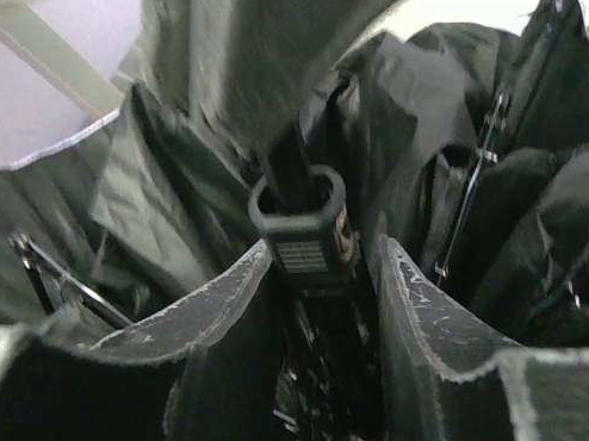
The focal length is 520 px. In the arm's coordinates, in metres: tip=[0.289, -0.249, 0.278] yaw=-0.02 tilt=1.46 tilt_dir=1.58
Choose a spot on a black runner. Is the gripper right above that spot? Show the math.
Black runner: at (302, 238)
Going straight down, the gripper lands at: (334, 248)
Error right in the picture ≈ 0.009 m (measured parallel to the ground, though from here the point appears left of the landing spot)
Error up in the picture ≈ -0.022 m
Picture right, in the arm's axes = (cos(yaw), sin(yaw)) = (cos(-0.02), sin(-0.02)) = (1.000, -0.020)
Picture up, in the arm's axes = (-sin(yaw), cos(yaw)) = (0.020, 1.000)
Move = error right × picture right + error up × picture up = 0.009 × (1.000, -0.020) + (-0.022) × (0.020, 1.000) = (0.009, -0.022) m
Target = tip + move = (0.289, -0.249) + (0.009, -0.022) = (0.298, -0.271) m
Distance to move = √(0.009² + (-0.022)²) = 0.024 m
Lined up (within 0.02 m)? 0.024 ≥ 0.02, so no
